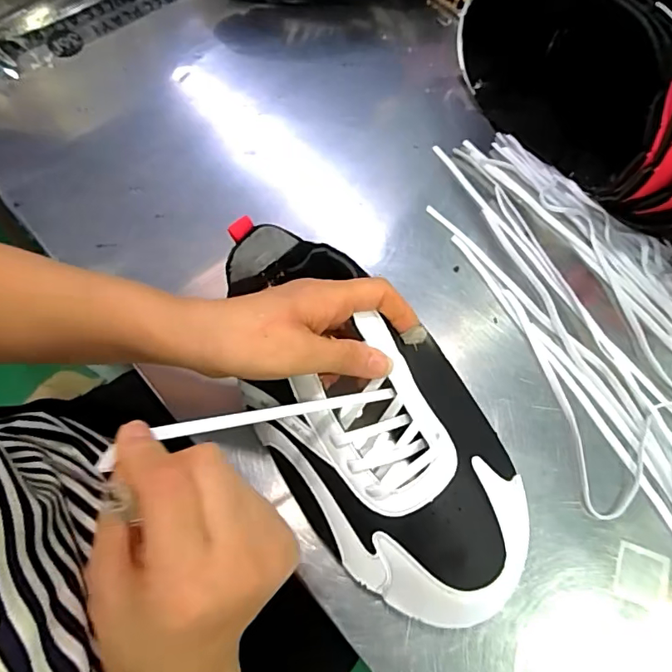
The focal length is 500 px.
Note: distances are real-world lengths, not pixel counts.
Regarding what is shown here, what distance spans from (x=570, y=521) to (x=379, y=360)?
0.615ft

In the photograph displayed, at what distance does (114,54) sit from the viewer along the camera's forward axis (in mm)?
560

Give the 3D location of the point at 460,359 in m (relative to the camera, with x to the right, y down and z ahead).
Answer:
(0.104, 0.018, 0.397)

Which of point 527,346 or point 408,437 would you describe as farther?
point 527,346

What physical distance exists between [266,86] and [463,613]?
513 millimetres

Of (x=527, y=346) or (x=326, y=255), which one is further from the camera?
(x=527, y=346)

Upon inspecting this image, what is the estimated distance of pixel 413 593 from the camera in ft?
0.960

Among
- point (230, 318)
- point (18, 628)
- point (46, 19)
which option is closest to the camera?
point (18, 628)

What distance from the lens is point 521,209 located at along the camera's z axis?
0.449m

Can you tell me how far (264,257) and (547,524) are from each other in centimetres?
27.2

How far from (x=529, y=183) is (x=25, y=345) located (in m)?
0.413

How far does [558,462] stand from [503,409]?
0.177 ft

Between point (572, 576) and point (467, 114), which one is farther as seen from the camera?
point (467, 114)

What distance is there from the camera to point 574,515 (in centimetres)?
34.2

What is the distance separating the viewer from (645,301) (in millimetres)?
401

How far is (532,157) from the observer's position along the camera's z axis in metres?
0.458

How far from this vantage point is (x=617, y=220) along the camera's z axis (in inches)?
16.52

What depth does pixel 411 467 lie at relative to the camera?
29.3 centimetres

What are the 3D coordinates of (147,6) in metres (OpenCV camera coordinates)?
(-0.203, -0.368, 0.575)

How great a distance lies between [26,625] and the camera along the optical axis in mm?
209

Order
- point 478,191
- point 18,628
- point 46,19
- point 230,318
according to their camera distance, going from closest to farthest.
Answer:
point 18,628 < point 230,318 < point 478,191 < point 46,19

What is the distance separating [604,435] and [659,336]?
0.341 ft

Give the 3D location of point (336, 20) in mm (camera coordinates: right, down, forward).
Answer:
(5, -377, 593)
